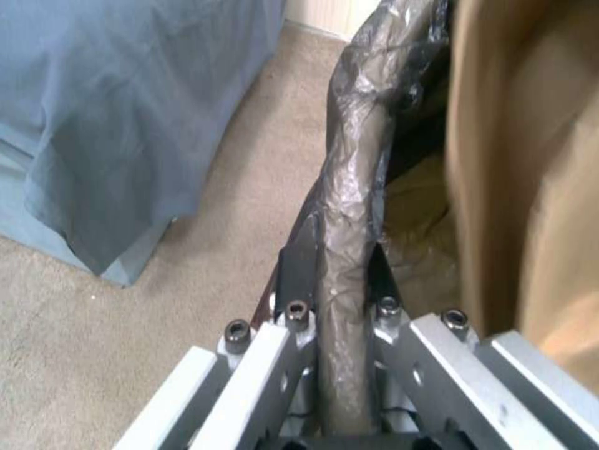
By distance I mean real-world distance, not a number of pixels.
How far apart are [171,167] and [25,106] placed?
0.130 m

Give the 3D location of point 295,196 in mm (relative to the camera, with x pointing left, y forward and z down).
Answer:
(5, 606, -48)

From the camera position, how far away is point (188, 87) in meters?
0.361

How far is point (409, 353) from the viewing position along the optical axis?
0.292 feet

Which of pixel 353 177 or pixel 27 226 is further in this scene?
pixel 27 226

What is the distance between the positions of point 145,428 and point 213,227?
49.5 cm

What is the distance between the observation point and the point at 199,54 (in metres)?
0.373

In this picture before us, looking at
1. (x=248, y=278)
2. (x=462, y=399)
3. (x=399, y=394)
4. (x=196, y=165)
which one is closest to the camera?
(x=462, y=399)

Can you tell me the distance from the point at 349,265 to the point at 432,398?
3.8 cm

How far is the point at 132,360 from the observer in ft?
1.373

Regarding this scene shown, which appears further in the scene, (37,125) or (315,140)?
(315,140)

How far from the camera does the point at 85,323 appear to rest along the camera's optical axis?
435 mm

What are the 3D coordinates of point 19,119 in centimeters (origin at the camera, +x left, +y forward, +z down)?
(24.2, 26.1, -7.1)

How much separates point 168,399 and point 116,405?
1.302ft

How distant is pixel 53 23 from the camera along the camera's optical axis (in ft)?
0.788

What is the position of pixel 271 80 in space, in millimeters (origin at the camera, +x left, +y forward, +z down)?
(70, 804, -294)

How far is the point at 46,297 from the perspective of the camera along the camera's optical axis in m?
0.445

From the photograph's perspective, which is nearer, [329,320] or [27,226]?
[329,320]

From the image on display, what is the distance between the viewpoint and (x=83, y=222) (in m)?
0.288

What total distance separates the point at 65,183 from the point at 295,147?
1.555 feet

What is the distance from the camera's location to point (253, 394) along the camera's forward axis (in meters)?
0.074

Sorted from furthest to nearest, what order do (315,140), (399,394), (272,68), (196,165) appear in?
(272,68) > (315,140) > (196,165) > (399,394)

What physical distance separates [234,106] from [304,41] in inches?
20.33
